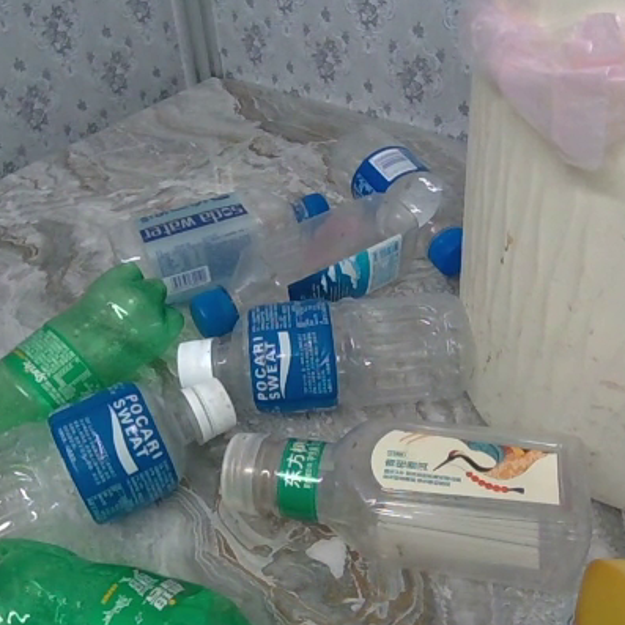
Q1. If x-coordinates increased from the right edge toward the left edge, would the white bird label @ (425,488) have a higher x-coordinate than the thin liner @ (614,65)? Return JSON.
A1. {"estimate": "yes"}

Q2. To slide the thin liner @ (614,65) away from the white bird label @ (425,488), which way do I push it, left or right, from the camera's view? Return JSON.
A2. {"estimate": "right"}

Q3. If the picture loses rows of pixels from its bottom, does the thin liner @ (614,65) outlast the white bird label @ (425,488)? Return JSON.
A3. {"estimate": "yes"}

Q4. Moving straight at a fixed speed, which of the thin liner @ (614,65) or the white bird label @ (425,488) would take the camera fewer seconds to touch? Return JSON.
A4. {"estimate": "the thin liner"}

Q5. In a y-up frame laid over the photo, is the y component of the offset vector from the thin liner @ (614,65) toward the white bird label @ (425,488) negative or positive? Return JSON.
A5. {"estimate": "negative"}

